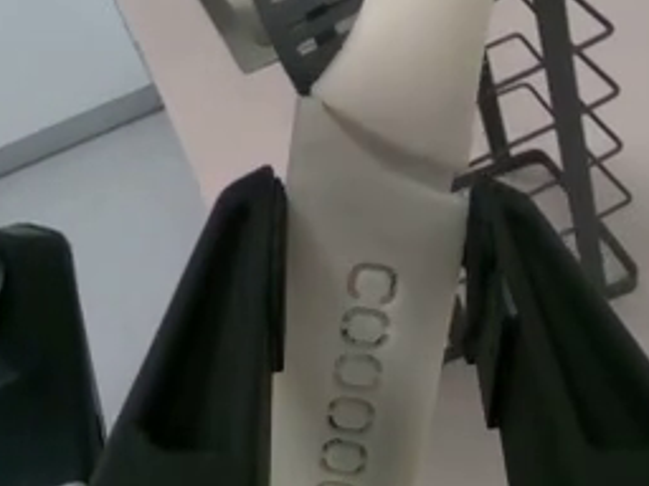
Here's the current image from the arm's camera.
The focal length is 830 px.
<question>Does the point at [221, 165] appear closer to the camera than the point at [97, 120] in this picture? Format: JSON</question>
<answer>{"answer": true}</answer>
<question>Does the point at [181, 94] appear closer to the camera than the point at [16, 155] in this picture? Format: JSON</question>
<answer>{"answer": true}</answer>
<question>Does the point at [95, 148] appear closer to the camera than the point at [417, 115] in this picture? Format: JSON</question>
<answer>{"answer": false}</answer>
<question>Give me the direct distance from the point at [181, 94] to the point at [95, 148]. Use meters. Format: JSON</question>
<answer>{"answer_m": 1.25}</answer>
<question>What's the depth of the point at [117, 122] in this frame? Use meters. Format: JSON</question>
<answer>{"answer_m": 1.84}</answer>
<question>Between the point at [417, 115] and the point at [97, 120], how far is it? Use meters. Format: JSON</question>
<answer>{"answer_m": 1.80}</answer>
